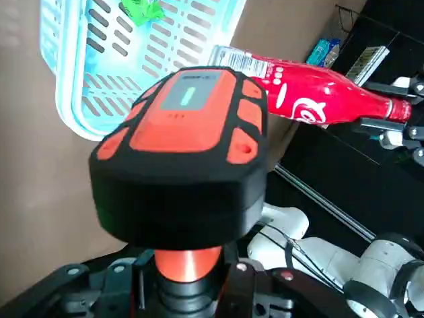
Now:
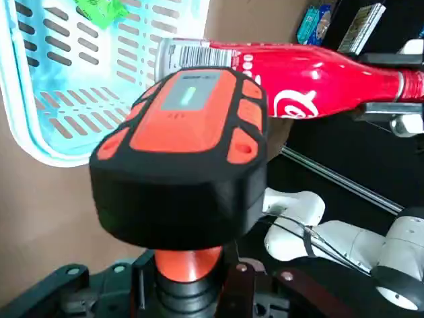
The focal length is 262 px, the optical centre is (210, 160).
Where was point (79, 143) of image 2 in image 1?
[106, 121]
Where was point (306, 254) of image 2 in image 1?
[285, 265]
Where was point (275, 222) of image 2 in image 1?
[261, 231]
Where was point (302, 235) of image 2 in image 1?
[284, 246]
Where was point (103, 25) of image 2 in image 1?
[139, 23]
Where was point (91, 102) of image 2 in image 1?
[117, 89]
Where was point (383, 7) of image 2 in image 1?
[387, 50]
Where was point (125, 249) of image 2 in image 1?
hidden
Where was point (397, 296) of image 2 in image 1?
[364, 310]
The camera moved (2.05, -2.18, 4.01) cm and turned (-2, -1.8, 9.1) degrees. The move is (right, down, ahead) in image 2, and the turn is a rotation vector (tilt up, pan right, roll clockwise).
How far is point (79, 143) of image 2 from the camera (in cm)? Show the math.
In image 1: (106, 121)
Lens distortion: small
Without the rotation = (106, 121) rotated by (2, 1.8, -9.1) degrees = (109, 128)
Disparity in x = 109 - 79 = 30 px
Pixels from centre = 109 - 210 = -101 px
Depth = (focal length * move right - pixels from centre * move ahead) / disparity = (262 * 2.05 - (-101) * 4.01) / 30 = (537.1 - (-405.01)) / 30 = 942.11 / 30 = 31.4 cm
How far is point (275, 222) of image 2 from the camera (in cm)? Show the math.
In image 1: (261, 231)
Lens distortion: small
Without the rotation = (261, 231) rotated by (2, 1.8, -9.1) degrees = (279, 212)
Disparity in y = 212 - 222 = -10 px
Pixels from centre = 212 - 160 = 52 px
Depth = (focal length * move down - pixels from centre * move ahead) / disparity = (262 * (-2.18) - 52 * 4.01) / (-10) = (-571.16 - 208.52) / (-10) = -779.68 / (-10) = 78.0 cm
